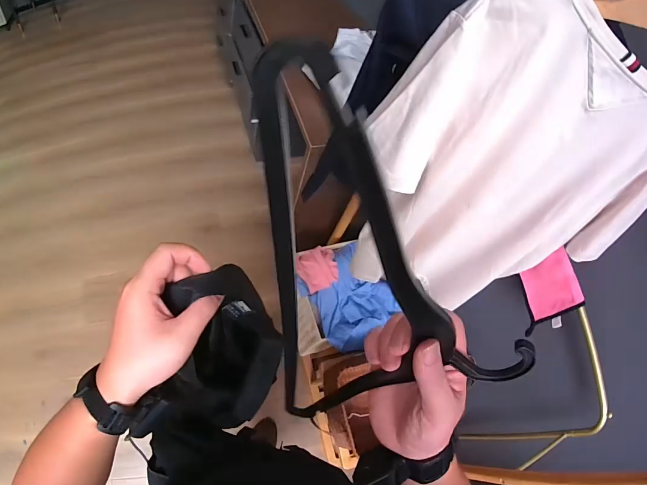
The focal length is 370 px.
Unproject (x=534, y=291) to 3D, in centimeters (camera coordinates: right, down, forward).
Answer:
(46.9, 10.0, 70.9)

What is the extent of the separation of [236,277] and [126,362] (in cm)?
12.2

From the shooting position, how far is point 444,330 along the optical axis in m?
0.232

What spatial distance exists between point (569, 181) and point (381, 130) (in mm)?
305

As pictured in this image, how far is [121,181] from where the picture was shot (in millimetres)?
1254

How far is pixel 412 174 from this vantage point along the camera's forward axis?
0.510 m

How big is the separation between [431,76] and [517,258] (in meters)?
0.416

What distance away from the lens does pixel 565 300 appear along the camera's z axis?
62.8 centimetres

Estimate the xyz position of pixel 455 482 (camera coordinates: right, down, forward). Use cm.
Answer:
(14.3, 23.1, 29.1)

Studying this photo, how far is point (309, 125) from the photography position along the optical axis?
35.73 inches

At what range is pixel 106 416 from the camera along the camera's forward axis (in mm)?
234

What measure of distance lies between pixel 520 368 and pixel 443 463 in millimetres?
114

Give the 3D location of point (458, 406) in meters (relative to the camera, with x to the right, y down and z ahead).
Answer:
(0.108, 0.122, 0.250)

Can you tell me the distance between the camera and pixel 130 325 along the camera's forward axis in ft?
0.837

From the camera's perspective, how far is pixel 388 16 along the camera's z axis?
0.410m

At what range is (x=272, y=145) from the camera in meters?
1.271
